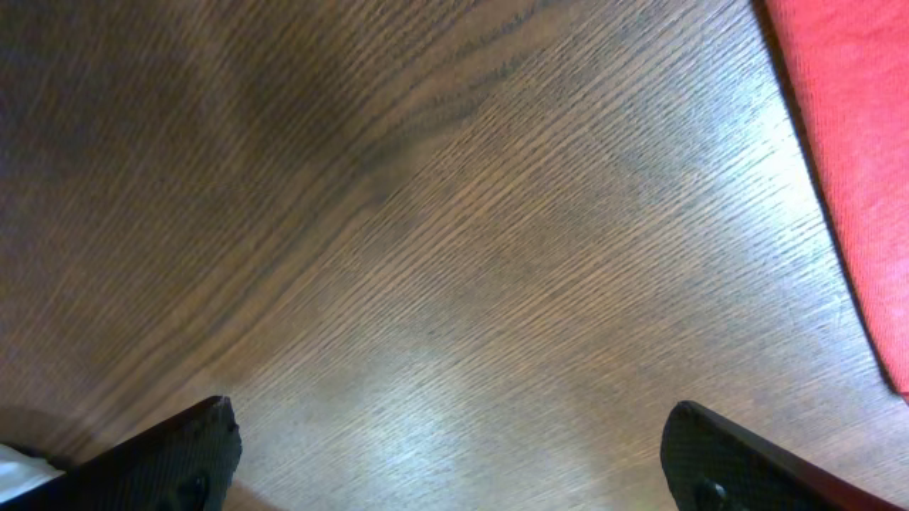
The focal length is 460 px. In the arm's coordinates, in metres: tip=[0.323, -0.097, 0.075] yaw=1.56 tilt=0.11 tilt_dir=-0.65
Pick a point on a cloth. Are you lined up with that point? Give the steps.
Cloth: at (844, 36)
Spot straight below the gripper: (467, 234)
Error right in the image ~ 0.101 m
Error up in the image ~ 0.067 m
Image right, in the arm's axes = (cos(yaw), sin(yaw)) = (cos(1.56), sin(1.56)) = (0.011, 1.000)
Image up, in the arm's axes = (-sin(yaw), cos(yaw)) = (-1.000, 0.011)
Move = error right * image right + error up * image up = 0.101 * (0.011, 1.000) + 0.067 * (-1.000, 0.011) = (-0.066, 0.102) m
Goal = tip + move = (0.323, -0.097) + (-0.066, 0.102) = (0.257, 0.005) m
Distance to move = sqrt((-0.066)**2 + 0.102**2) = 0.121 m
Lined up (within 0.02 m)? 0.121 >= 0.02, so no
